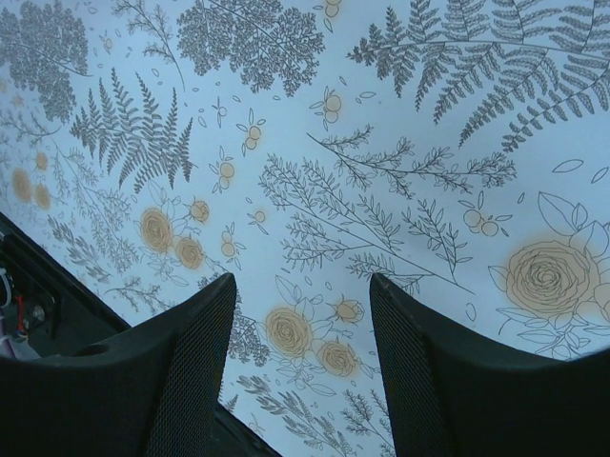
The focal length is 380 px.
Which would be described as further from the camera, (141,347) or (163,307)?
(163,307)

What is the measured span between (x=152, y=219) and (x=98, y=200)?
73 mm

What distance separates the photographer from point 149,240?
13.06 inches

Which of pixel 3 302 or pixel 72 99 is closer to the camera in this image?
pixel 72 99

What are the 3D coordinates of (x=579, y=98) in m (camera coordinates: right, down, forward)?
(0.127, -0.062, 0.171)

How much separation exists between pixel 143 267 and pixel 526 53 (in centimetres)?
32.6

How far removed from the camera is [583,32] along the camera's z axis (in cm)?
16.6

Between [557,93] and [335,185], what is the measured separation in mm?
123

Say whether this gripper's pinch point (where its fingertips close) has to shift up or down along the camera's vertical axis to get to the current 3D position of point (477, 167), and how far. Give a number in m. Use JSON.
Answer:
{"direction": "up", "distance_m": 0.054}

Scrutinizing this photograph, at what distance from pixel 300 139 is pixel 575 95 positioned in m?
0.146

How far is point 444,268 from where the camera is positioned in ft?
0.707

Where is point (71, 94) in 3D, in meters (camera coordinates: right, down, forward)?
(-0.217, -0.128, 0.344)

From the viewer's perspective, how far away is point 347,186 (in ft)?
0.766

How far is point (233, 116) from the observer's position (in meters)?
0.263

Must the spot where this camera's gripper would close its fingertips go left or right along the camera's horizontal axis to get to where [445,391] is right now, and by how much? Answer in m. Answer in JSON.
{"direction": "right", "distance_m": 0.027}

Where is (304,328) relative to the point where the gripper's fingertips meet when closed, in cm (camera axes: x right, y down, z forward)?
(0.1, 5.0, 12.2)

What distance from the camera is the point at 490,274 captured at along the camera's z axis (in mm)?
205

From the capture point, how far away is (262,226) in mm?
270

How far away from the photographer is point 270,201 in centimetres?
26.3

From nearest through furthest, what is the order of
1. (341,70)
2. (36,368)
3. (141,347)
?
(36,368) < (141,347) < (341,70)

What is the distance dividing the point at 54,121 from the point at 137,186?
12.7 centimetres

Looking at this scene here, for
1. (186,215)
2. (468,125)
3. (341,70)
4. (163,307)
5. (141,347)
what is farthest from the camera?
(163,307)

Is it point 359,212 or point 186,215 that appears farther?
point 186,215

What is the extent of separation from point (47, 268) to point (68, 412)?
45.7 centimetres

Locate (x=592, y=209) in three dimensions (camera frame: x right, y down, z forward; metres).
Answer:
(0.137, -0.011, 0.177)

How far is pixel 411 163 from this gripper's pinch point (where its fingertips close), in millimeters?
106

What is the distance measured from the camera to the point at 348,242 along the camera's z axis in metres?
0.241
